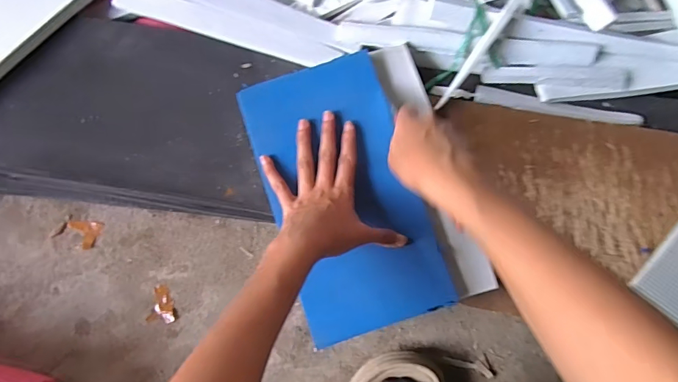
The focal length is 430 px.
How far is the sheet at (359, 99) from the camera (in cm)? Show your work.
Edge pixels: (301, 69), (386, 326)
Real size ≈ 28.4 cm
Apparent size = √((386 − 301)² + (326 − 69)²) = 271 px
Depth = focal length × real size / apparent size = 430 × 28.4 / 271 = 45.1 cm
